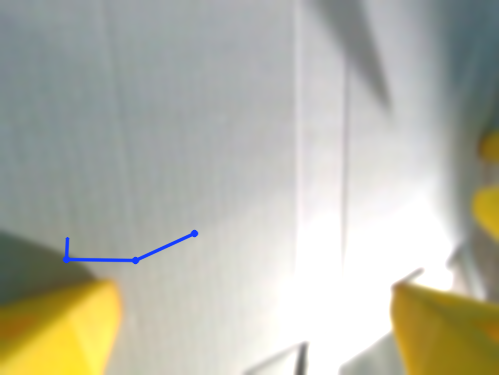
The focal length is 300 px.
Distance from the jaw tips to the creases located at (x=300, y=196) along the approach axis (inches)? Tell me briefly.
Approx. 2.0 in.

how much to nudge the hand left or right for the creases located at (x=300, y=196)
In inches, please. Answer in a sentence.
I'd say 0.8 in to the right.

